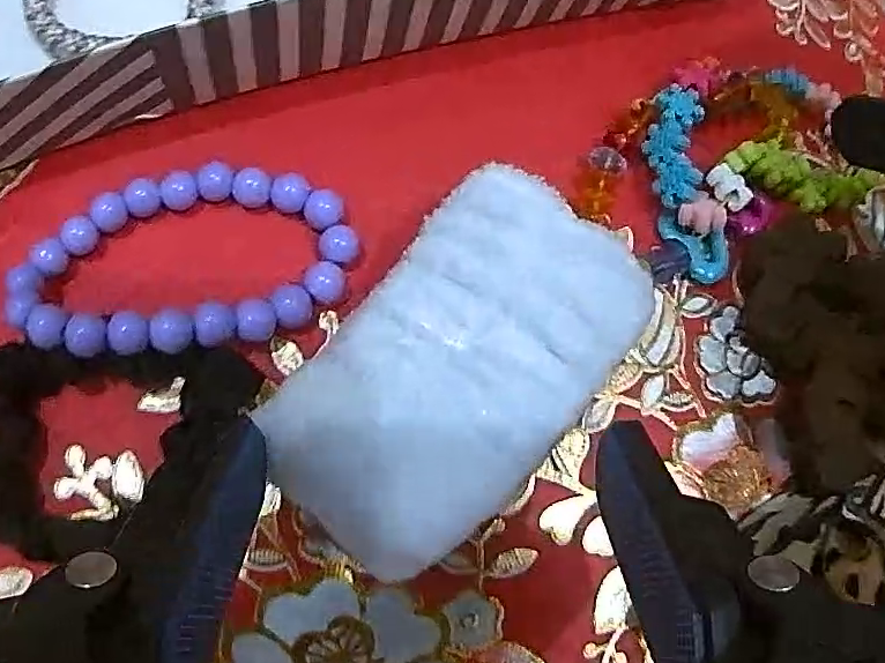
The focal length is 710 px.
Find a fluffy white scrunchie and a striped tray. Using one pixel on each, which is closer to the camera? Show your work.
Fluffy white scrunchie: pixel (504, 317), depth ≈ 13.0 cm
Striped tray: pixel (318, 30), depth ≈ 15.9 cm
Depths: 13.0 < 15.9
Closer to the camera: fluffy white scrunchie
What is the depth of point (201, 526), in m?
0.086
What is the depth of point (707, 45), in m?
0.204
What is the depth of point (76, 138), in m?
0.161
